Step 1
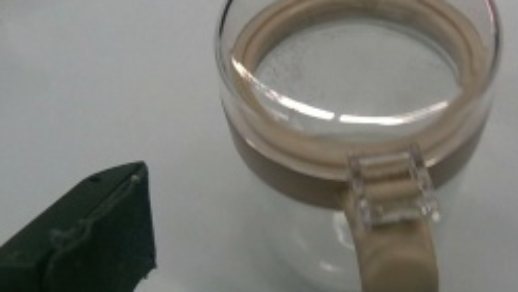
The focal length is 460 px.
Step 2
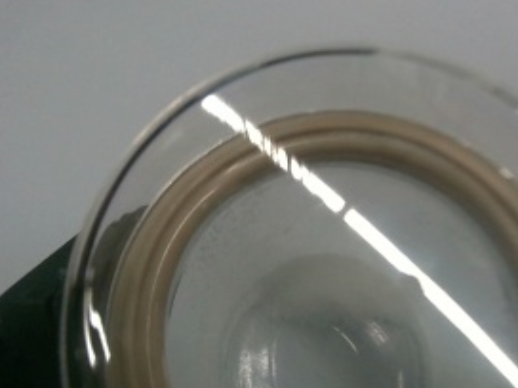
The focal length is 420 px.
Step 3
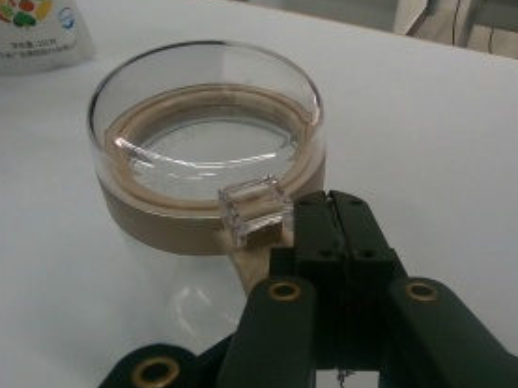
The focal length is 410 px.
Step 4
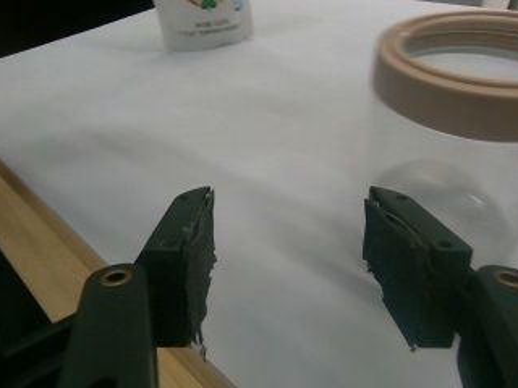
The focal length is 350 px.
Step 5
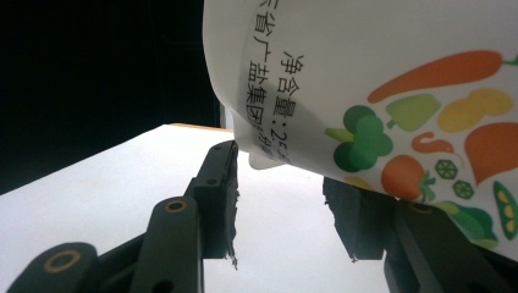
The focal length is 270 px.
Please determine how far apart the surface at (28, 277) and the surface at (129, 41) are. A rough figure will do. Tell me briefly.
Approximately 134 centimetres.
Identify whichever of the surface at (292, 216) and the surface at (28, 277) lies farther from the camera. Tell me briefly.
Probably the surface at (292, 216).
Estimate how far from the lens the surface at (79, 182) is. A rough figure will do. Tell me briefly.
36 centimetres or so.
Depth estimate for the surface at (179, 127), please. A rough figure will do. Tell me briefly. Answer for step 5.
56 centimetres or so.
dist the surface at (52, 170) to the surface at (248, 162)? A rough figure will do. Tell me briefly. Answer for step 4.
Looks like 14 centimetres.
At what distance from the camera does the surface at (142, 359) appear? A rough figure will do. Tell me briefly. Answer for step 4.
5 centimetres or so.
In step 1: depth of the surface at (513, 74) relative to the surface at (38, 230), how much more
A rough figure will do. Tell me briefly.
By about 16 centimetres.
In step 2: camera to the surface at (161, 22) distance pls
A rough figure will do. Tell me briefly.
It's about 23 centimetres away.
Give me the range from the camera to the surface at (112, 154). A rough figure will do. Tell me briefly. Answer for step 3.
I'd estimate 14 centimetres.
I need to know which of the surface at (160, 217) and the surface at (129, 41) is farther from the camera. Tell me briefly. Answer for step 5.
Looks like the surface at (129, 41).
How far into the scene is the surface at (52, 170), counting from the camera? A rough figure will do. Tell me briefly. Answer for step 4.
I'd estimate 25 centimetres.
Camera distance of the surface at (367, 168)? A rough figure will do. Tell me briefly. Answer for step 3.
The surface at (367, 168) sits about 28 centimetres away.
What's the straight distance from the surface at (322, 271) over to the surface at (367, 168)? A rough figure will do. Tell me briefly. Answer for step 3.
Roughly 21 centimetres.
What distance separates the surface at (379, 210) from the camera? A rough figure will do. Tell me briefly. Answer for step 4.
I'd say 9 centimetres.
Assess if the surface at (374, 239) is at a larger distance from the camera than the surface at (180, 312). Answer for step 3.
Nope
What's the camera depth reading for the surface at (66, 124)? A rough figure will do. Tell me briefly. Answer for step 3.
The surface at (66, 124) sits about 33 centimetres away.
